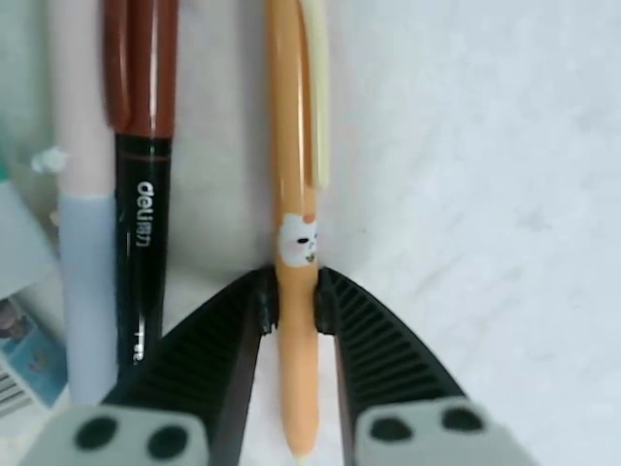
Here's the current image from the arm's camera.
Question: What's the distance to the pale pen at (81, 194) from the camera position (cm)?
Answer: about 11.1 cm

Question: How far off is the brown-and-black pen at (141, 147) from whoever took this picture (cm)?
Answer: about 11.0 cm

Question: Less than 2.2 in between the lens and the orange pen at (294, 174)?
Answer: no

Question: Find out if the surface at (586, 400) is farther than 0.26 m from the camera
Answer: no

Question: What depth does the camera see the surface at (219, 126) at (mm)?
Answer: about 122 mm

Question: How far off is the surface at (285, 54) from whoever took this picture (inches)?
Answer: about 4.3 in

